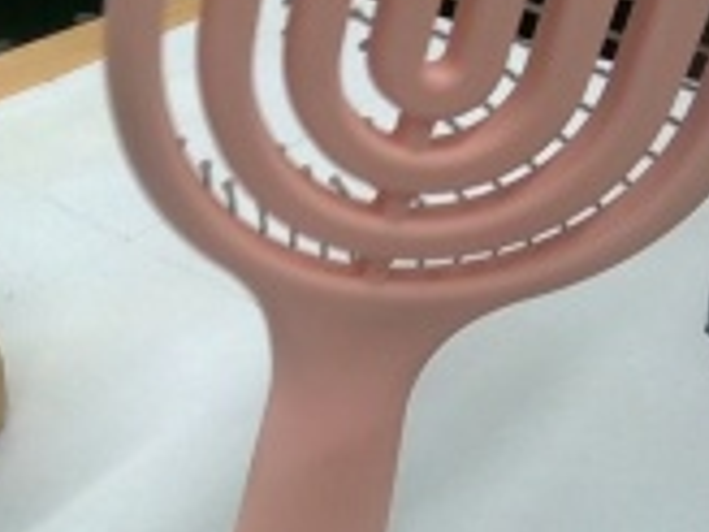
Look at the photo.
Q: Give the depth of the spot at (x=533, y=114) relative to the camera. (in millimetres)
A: 100mm.
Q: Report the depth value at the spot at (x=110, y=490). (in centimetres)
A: 25.9cm.
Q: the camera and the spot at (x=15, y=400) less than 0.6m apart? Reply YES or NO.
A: YES.
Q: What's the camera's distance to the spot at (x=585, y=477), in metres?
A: 0.267m.
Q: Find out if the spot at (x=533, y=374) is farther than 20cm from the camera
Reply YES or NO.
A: YES.
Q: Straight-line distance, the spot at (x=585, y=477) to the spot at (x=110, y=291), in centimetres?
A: 17.4cm.
